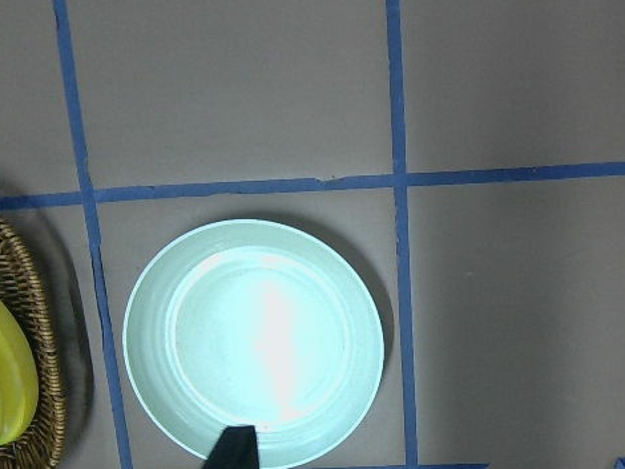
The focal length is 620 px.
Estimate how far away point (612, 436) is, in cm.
50.2
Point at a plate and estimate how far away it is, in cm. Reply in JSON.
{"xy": [253, 328], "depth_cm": 48.3}
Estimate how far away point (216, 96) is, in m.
0.45
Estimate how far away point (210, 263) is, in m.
0.47
